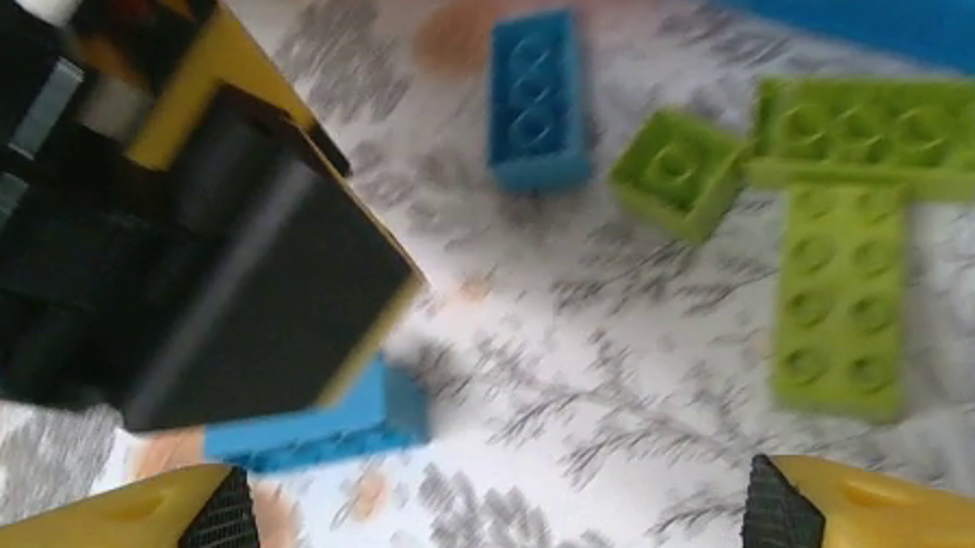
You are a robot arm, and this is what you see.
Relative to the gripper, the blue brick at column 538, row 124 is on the right.
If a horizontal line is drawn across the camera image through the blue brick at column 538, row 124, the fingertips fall below it.
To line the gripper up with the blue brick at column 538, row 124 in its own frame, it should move 17 millimeters right and 36 millimeters down.
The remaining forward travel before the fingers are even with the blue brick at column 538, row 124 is 203 millimeters.
